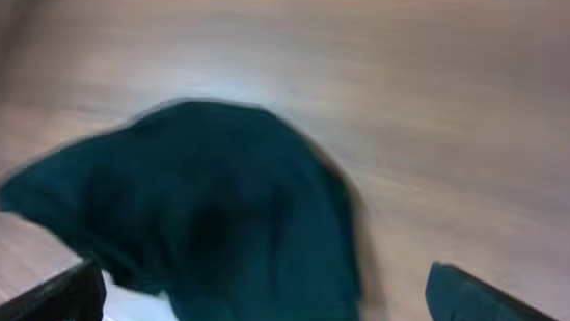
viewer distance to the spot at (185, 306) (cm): 38.0
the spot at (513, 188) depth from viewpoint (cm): 32.7
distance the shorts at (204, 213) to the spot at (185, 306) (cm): 10.9
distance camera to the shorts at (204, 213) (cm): 37.8
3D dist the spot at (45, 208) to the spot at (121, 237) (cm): 8.0
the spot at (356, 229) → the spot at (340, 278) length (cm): 5.7
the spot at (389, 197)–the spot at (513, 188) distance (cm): 11.3
